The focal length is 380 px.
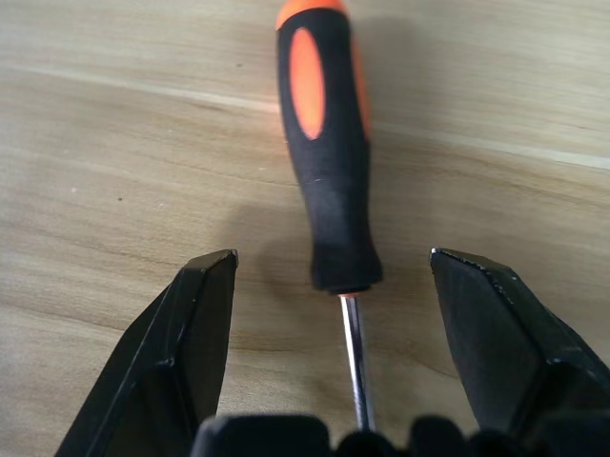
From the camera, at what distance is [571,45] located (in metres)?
0.136

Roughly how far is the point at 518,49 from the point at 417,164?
60 millimetres

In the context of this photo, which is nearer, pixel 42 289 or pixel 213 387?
pixel 213 387

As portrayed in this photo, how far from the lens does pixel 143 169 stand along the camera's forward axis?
128 mm

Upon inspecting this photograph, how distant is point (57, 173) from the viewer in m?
0.129

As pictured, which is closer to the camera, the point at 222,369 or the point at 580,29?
the point at 222,369

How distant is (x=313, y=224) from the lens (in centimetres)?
10.8

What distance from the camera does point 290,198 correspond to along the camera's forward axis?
12.4 centimetres

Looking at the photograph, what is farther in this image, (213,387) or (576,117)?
(576,117)

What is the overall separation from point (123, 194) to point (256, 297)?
58 mm

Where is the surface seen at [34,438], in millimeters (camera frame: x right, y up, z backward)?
(-79, -61, -109)

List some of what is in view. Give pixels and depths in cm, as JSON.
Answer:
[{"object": "slim screwdriver", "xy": [324, 162], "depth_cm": 10.6}]

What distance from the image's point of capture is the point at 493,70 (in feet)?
0.441

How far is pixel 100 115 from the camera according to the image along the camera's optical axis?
0.441 ft

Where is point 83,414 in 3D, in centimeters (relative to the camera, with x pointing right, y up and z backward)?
(-3.4, -2.9, -5.7)

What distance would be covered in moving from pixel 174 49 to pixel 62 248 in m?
0.081

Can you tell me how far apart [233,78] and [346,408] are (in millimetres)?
116

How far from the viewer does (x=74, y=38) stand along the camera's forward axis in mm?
142
